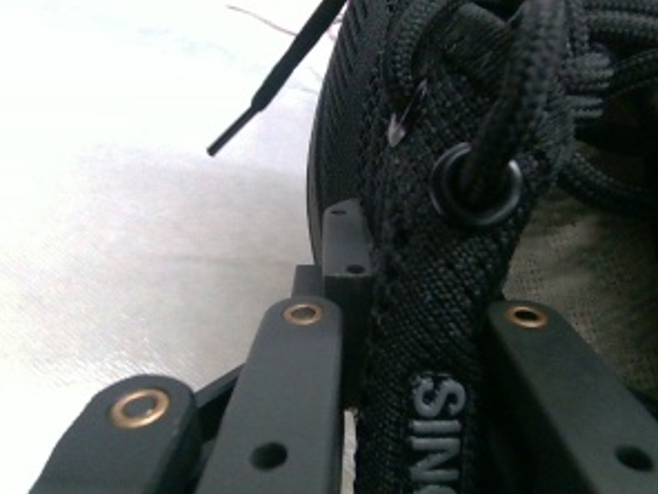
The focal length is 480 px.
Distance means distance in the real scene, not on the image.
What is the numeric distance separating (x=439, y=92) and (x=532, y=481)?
2.24 inches

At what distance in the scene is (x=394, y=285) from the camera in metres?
0.07

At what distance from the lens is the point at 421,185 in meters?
0.07

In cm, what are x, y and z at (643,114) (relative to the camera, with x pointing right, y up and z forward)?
(6.0, 2.5, 8.9)

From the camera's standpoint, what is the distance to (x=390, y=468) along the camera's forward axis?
7.2cm

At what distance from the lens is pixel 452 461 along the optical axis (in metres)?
0.07

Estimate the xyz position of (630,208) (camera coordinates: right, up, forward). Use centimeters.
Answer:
(6.4, 0.8, 9.8)

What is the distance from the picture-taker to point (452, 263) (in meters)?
0.07

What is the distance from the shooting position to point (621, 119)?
9.3cm

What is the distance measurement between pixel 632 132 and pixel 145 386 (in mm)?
98

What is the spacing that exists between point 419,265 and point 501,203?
1.5 cm

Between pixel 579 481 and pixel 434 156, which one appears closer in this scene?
pixel 579 481

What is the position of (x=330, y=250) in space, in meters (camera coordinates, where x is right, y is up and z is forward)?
(0.000, -0.001, 0.092)

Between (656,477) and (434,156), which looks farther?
(434,156)

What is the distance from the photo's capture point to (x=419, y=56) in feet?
0.26

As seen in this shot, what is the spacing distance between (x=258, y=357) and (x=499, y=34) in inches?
2.30

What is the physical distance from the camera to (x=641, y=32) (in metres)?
0.08

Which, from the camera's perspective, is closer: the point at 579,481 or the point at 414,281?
the point at 579,481

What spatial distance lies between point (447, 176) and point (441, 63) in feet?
0.06

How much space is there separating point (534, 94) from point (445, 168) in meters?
0.01

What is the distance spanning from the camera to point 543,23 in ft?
0.21
